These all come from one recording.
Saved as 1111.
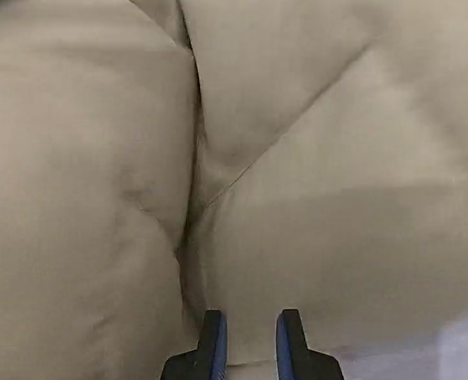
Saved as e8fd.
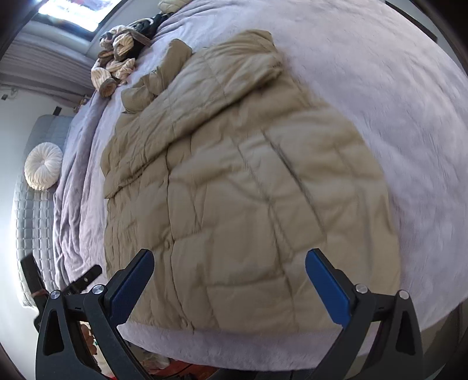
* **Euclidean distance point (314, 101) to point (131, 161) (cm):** 34.2
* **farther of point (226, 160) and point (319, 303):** point (226, 160)
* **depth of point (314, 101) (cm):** 18.1
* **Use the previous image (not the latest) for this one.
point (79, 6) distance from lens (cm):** 13.3
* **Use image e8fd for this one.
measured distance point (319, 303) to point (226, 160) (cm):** 19.3
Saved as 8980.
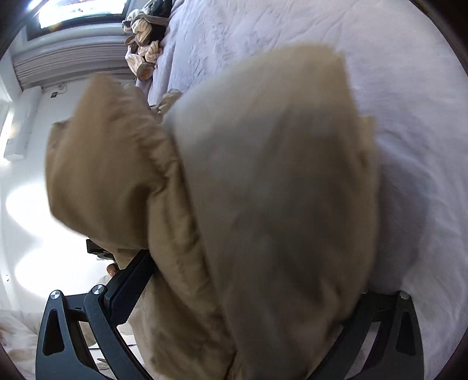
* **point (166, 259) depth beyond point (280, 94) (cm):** 2.3
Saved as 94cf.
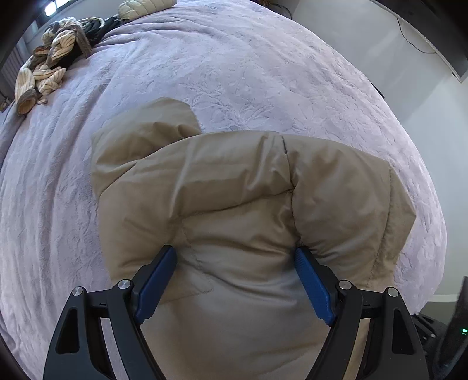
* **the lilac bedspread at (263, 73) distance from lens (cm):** 29.5
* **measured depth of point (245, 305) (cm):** 11.0
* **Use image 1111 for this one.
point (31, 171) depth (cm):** 10.9
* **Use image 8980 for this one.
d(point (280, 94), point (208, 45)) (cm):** 21.4
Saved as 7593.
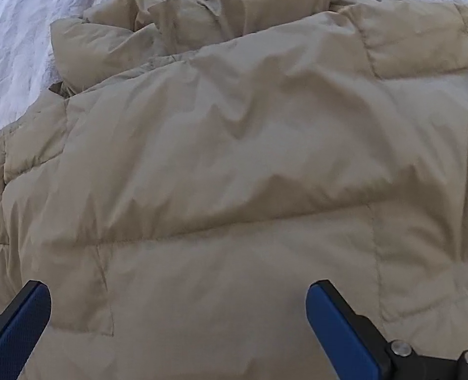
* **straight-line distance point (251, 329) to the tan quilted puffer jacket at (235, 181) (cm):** 6.9
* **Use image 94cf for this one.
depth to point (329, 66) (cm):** 31.5
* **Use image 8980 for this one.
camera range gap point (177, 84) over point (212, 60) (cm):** 12.6
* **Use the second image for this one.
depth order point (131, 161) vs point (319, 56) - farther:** point (131, 161)
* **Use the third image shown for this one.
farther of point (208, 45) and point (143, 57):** point (143, 57)
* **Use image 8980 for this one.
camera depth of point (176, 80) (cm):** 31.1
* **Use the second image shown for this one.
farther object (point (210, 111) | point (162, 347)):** point (162, 347)
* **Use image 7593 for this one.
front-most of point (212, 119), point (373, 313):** point (373, 313)
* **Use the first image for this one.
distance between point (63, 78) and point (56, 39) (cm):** 1.6
